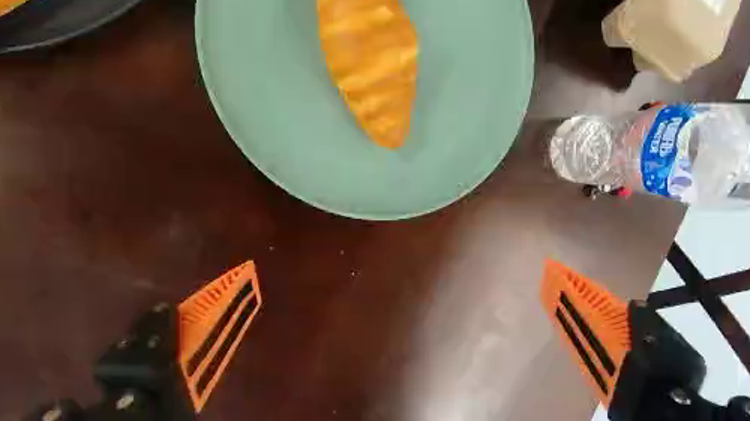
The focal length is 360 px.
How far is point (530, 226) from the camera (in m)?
0.34
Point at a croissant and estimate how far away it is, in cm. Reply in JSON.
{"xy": [368, 48], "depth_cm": 23.4}
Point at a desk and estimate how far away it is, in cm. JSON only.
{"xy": [356, 408], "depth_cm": 30.6}
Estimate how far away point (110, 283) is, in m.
0.24
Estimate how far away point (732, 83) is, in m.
0.41
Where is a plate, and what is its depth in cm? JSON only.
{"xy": [248, 93], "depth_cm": 25.0}
